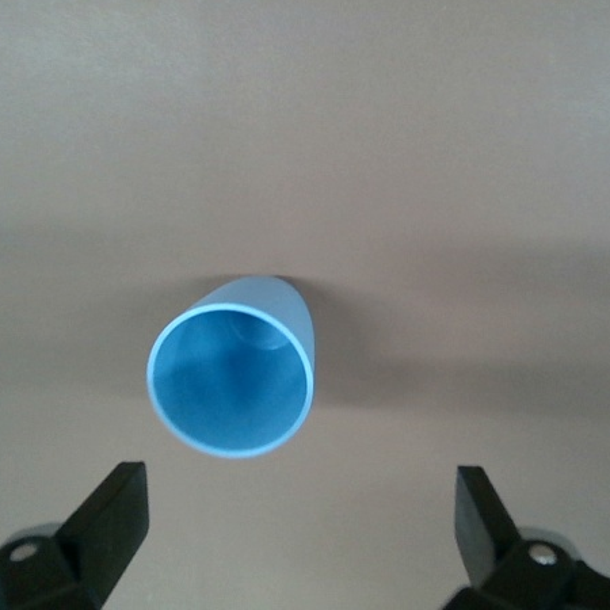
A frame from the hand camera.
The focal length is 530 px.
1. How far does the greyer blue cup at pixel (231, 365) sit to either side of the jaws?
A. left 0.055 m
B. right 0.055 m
A. left 0.055 m
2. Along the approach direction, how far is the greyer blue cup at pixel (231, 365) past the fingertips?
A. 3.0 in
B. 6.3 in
B. 6.3 in
